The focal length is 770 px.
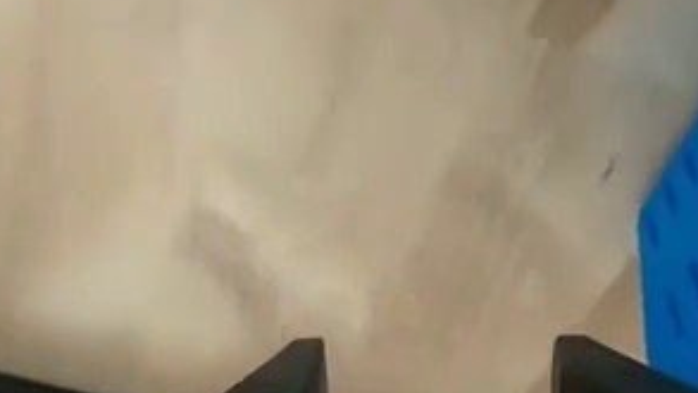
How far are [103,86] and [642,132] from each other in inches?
4.03

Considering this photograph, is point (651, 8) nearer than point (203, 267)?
Yes

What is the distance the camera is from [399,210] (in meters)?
0.16

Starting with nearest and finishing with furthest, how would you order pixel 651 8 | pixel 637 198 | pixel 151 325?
pixel 651 8, pixel 637 198, pixel 151 325

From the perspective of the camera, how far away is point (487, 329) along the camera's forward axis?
0.18 m

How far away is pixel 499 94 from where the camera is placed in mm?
145

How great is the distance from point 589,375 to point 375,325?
0.09 metres

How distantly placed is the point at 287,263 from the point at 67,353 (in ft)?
0.21

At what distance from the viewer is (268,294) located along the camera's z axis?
0.578ft

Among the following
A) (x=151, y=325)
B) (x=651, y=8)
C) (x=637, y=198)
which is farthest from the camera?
(x=151, y=325)

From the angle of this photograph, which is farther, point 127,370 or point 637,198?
point 127,370

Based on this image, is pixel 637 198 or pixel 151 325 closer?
pixel 637 198

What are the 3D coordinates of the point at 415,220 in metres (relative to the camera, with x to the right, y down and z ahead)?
(0.014, 0.005, 0.163)

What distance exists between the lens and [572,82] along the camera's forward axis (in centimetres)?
14.3

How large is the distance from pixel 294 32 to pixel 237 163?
0.101 feet

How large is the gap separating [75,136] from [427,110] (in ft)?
0.23

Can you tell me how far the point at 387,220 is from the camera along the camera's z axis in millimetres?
163

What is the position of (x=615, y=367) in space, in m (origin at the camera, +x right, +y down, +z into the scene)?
(0.032, 0.021, 0.090)

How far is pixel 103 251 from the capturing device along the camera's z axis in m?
0.17

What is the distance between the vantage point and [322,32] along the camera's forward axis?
0.14 meters

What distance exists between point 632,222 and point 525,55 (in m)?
0.05

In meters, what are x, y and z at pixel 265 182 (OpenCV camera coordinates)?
(-0.017, -0.003, 0.158)

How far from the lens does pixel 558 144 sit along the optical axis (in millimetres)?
151
